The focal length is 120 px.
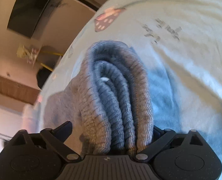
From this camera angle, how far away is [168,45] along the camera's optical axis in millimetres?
142

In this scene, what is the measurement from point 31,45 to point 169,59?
228.7cm

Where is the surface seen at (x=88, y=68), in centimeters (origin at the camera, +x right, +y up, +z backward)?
(-1.9, 1.8, -9.8)

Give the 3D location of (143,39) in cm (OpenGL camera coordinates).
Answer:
(5.6, 8.6, -18.2)

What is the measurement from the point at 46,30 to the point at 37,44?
0.334 metres

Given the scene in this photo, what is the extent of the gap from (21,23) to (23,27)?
9.7 centimetres

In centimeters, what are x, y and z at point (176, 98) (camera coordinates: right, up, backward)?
(7.2, -0.9, -11.5)

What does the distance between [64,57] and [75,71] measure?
0.821ft

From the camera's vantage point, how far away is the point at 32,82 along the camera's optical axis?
2.414 meters

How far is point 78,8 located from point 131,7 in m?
1.564

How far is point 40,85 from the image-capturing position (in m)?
2.000

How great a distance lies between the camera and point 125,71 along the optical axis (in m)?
0.112

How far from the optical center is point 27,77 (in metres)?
2.247

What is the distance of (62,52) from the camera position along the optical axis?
194.1 centimetres

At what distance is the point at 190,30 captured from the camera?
0.119 meters

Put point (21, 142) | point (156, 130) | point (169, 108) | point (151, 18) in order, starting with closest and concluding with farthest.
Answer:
point (21, 142) → point (156, 130) → point (169, 108) → point (151, 18)

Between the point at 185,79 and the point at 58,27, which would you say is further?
the point at 58,27

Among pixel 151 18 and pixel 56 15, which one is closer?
pixel 151 18

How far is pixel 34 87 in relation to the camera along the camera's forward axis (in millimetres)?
2567

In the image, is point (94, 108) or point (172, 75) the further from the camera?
point (172, 75)

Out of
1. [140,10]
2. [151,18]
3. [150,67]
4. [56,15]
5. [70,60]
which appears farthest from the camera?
[56,15]

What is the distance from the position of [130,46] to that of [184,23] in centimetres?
10.5

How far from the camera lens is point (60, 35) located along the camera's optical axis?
5.537 feet
